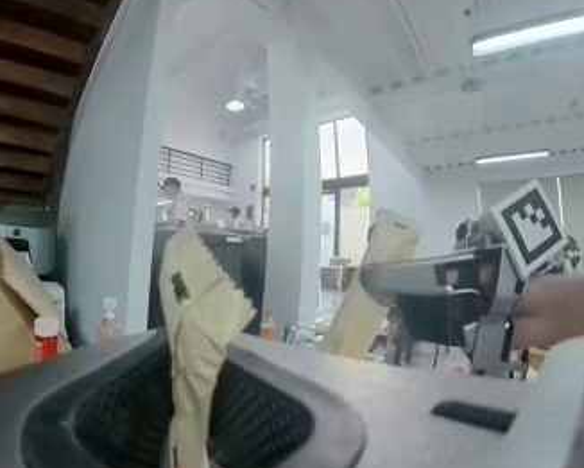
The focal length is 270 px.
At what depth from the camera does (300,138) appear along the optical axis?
1.571 metres

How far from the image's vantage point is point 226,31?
173.0 cm

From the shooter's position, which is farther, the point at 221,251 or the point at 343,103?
the point at 343,103

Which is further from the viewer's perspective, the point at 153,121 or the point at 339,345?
the point at 153,121

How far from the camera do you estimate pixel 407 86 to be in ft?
9.490

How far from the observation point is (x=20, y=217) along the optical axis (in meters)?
1.018

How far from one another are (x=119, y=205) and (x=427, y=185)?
640.9 cm

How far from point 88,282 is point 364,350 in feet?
5.009

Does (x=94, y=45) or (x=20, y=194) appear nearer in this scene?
(x=94, y=45)

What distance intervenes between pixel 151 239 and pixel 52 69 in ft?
4.940

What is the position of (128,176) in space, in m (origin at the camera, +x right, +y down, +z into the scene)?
(-0.685, -0.243, 0.985)

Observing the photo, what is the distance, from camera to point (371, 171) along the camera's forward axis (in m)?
6.751

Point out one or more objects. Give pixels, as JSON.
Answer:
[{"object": "upright tan paper packet", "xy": [194, 339]}]

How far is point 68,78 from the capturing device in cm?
122.8

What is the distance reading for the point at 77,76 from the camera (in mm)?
1253

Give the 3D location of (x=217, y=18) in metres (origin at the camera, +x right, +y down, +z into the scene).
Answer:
(-0.418, -1.562, 1.568)

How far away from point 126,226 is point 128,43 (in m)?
1.186

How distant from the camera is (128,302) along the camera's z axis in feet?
2.986
